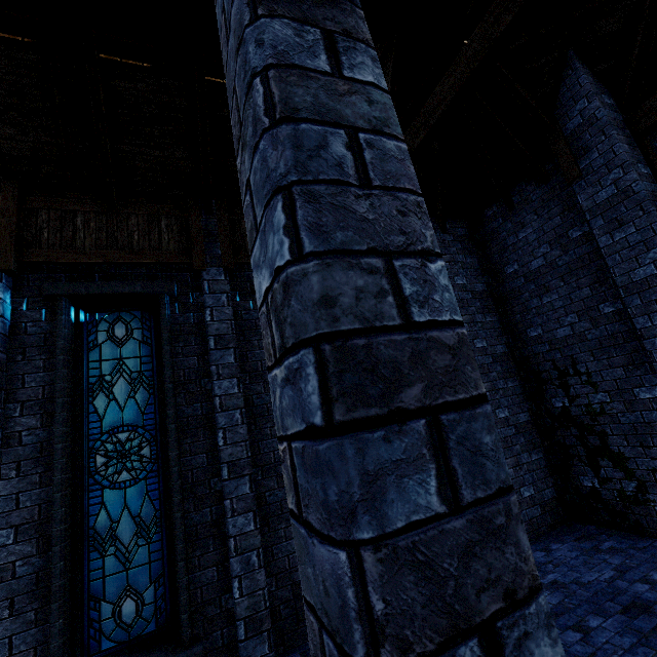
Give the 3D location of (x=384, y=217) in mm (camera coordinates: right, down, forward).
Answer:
(151, -300, 884)

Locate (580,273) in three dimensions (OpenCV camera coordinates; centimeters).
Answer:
(485, -106, 633)

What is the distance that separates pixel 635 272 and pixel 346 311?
6.79 m

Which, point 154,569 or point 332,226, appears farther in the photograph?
point 154,569

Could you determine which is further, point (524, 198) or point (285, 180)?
point (524, 198)

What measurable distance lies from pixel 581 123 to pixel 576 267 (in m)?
2.54

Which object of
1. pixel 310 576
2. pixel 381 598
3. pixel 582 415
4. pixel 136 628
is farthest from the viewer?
pixel 582 415

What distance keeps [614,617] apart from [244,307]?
664 centimetres

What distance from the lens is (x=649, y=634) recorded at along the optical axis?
12.1 feet

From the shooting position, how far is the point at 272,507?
5074 mm

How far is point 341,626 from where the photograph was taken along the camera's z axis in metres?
0.64

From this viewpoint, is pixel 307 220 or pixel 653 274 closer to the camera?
pixel 307 220

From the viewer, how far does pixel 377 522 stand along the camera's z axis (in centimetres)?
63

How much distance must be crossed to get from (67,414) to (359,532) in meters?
5.39

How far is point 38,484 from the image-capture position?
4199 mm

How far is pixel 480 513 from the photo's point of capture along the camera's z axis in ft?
2.33

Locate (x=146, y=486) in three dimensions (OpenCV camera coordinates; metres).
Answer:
(-2.65, 2.30, 4.79)

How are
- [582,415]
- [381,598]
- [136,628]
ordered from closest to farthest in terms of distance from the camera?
[381,598]
[136,628]
[582,415]

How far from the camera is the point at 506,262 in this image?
7.75 meters

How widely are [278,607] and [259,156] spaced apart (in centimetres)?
588

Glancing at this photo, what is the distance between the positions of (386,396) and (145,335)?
18.5 feet

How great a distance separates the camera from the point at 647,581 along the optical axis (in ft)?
14.9

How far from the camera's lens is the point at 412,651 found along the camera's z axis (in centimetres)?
59
